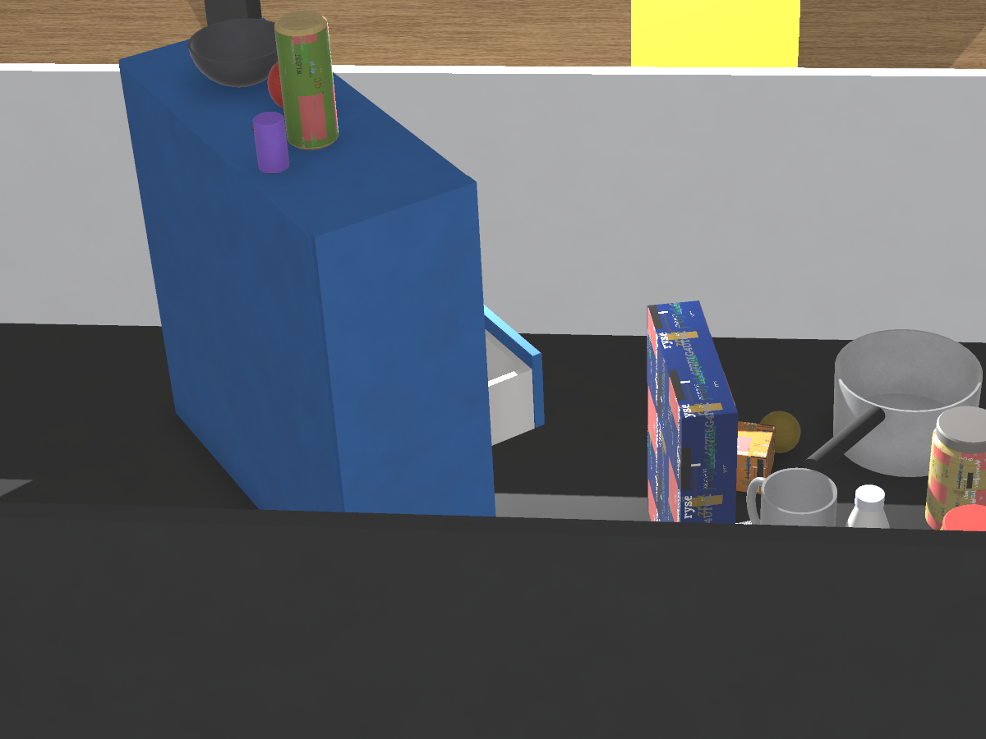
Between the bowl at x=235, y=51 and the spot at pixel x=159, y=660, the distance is 0.8 m.
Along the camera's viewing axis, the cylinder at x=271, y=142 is 2.0 m out.
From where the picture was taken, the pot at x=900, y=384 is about 2.5 m away.
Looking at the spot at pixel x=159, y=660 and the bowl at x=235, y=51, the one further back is the bowl at x=235, y=51.
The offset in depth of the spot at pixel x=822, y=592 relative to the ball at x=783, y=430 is -0.8 m.
